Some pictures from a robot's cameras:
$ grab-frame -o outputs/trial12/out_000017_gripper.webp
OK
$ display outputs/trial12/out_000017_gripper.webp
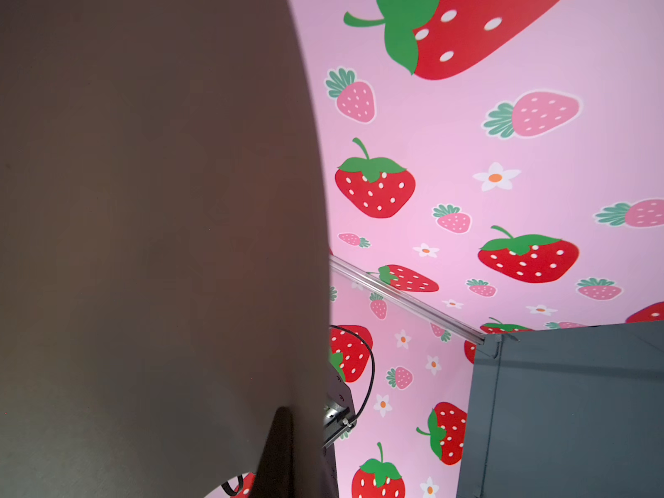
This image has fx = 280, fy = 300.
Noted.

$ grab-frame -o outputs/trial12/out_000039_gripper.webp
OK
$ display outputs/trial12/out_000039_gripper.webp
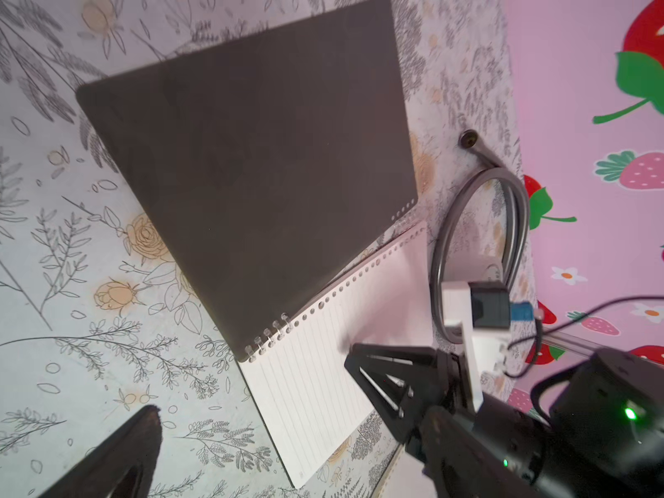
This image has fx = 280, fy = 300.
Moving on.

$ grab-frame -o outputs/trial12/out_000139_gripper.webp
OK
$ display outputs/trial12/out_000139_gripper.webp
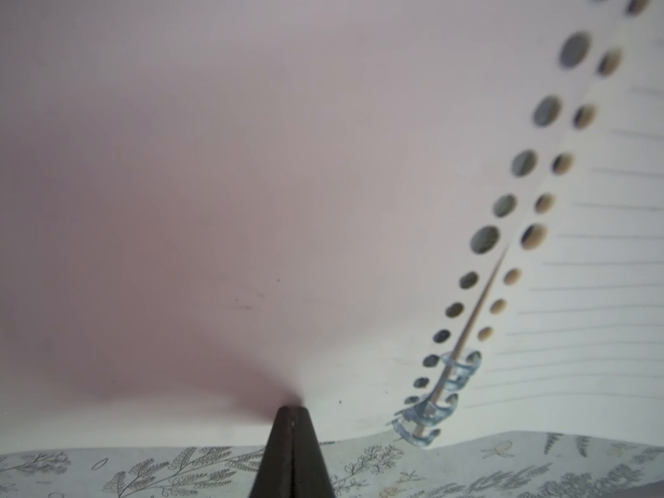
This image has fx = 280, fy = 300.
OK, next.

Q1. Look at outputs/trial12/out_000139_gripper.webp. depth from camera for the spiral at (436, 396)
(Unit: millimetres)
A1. 108

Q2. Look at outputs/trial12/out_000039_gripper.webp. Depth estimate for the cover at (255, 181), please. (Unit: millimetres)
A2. 203

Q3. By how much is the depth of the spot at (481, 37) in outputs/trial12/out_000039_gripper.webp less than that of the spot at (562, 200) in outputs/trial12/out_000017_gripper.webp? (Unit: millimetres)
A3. 107

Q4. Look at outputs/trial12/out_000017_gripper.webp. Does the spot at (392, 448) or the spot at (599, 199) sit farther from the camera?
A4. spot at (392, 448)

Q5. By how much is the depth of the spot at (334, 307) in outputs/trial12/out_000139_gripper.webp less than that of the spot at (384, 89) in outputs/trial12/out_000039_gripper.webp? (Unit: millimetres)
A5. 196

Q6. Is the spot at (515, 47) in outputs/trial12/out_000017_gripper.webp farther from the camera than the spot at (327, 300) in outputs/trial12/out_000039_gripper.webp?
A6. yes

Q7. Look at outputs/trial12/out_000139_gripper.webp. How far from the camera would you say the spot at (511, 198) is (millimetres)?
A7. 76

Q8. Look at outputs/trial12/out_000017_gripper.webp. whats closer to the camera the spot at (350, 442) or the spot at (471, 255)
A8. spot at (471, 255)

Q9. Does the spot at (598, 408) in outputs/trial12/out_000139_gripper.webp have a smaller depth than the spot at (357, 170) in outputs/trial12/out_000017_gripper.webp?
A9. yes

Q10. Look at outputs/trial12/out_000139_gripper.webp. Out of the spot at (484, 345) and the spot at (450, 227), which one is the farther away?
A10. spot at (484, 345)

